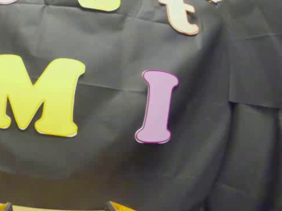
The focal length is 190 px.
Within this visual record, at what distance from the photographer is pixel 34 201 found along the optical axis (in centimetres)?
50.8

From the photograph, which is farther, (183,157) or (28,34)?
(183,157)

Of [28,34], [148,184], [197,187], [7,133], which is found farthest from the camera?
[197,187]

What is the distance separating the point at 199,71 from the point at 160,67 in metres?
0.22

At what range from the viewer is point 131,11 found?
30.82 inches

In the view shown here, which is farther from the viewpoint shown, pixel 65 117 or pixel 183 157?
pixel 183 157

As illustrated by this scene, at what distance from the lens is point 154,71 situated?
73.3 centimetres

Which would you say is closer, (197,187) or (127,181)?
(127,181)

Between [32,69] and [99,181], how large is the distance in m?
0.54

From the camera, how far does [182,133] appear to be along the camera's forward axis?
77.6cm

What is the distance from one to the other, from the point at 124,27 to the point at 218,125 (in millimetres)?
661

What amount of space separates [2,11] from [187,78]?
2.853 ft

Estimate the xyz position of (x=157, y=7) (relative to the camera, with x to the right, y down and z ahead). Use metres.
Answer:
(0.149, -0.575, 0.849)

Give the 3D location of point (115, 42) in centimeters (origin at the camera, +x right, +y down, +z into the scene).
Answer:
(-8.4, -29.3, 72.1)

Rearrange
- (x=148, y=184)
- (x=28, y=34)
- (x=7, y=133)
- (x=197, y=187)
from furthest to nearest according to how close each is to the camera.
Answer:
(x=197, y=187)
(x=148, y=184)
(x=28, y=34)
(x=7, y=133)

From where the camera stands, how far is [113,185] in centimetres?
64.9

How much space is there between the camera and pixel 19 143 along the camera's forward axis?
0.52 metres

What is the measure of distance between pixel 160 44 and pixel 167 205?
32.33 inches

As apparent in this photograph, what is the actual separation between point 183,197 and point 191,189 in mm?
51

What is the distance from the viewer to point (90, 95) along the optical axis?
639mm

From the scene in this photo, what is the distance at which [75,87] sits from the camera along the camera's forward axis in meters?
0.62

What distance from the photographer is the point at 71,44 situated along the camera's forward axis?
64.3 centimetres

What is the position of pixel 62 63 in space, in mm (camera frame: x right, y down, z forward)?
(-274, -182, 613)
